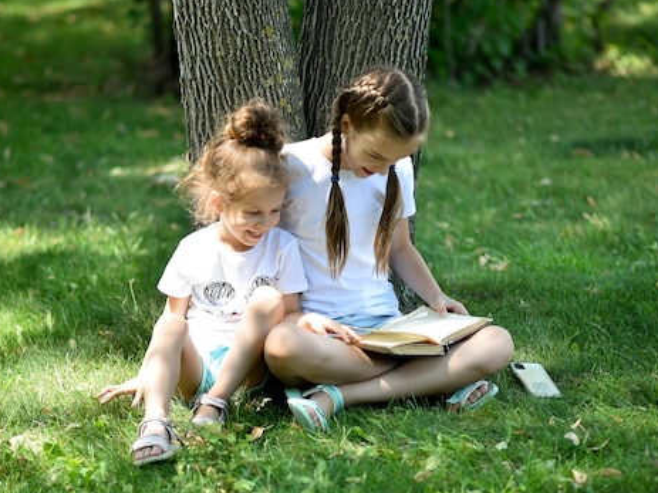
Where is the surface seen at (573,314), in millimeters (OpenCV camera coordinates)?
(1021, 285, 4600)

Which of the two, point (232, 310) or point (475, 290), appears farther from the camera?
point (475, 290)

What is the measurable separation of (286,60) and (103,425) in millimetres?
1532

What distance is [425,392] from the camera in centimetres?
383

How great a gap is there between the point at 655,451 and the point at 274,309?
130cm

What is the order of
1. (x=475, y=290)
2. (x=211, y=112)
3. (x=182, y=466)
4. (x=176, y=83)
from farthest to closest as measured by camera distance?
(x=176, y=83)
(x=475, y=290)
(x=211, y=112)
(x=182, y=466)

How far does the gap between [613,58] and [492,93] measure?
1.67 m

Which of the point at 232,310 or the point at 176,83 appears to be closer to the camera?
the point at 232,310

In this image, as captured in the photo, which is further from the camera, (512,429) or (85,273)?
(85,273)

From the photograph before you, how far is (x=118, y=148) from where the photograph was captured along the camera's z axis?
26.2ft

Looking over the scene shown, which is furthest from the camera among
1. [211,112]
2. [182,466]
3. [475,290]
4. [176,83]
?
[176,83]

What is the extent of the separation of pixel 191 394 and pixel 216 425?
39 cm

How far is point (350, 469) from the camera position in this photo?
10.8 ft

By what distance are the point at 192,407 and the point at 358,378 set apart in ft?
1.98

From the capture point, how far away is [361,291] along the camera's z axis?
397 cm

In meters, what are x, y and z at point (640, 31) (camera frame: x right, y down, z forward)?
(3.35, -2.31, 11.89)

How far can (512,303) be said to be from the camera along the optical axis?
190 inches

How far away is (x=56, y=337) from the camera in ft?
14.8

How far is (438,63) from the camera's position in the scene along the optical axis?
9.94 meters

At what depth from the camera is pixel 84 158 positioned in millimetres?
7806

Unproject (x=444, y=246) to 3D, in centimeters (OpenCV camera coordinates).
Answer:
(60, 0, 569)

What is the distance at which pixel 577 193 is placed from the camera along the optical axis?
21.4 ft

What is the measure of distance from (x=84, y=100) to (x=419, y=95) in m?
6.69
